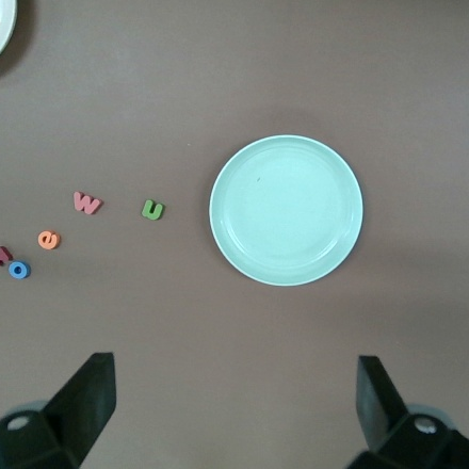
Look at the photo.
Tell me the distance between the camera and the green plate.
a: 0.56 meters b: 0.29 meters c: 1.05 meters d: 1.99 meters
a
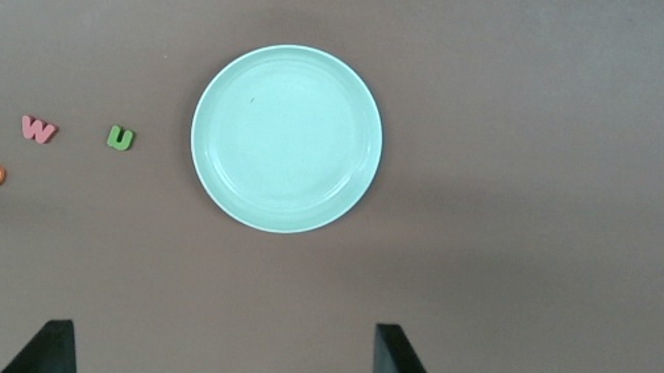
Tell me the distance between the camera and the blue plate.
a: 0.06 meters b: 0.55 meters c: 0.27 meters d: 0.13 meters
b
